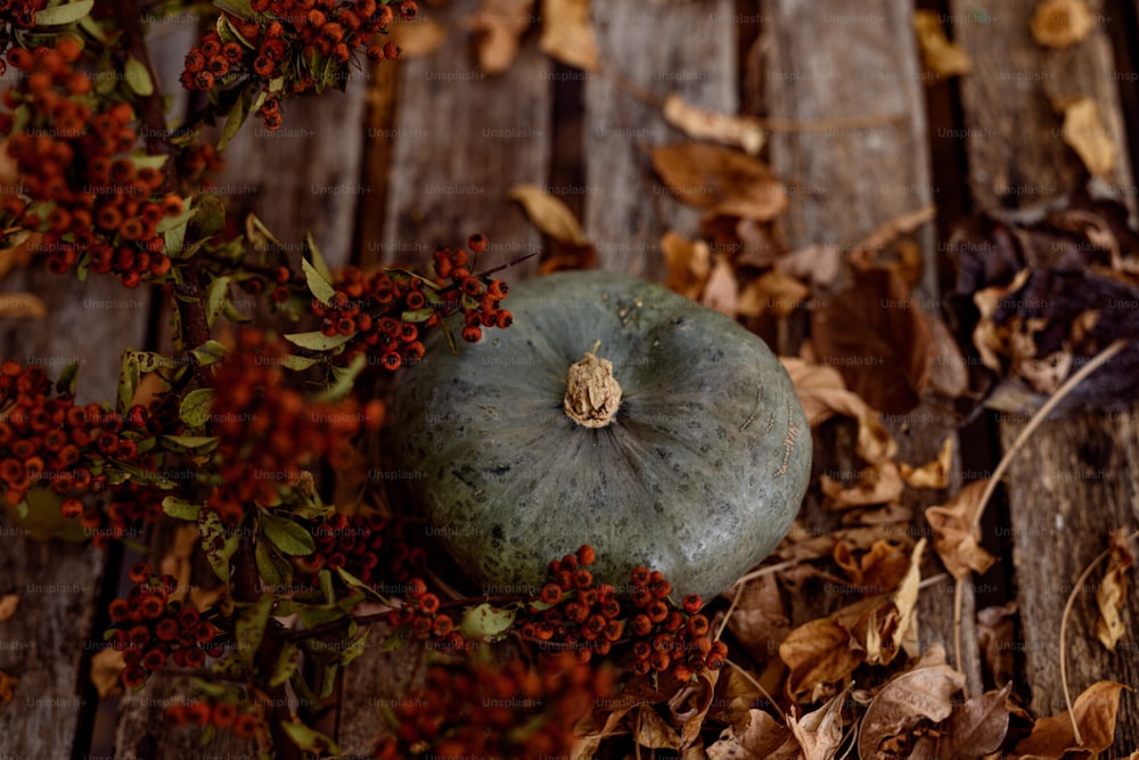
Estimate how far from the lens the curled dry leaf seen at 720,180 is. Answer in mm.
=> 792mm
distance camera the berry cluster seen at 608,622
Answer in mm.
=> 591mm
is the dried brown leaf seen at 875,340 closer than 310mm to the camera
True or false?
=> False
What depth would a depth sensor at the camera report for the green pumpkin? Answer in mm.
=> 641mm
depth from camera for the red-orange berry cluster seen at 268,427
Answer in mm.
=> 510mm
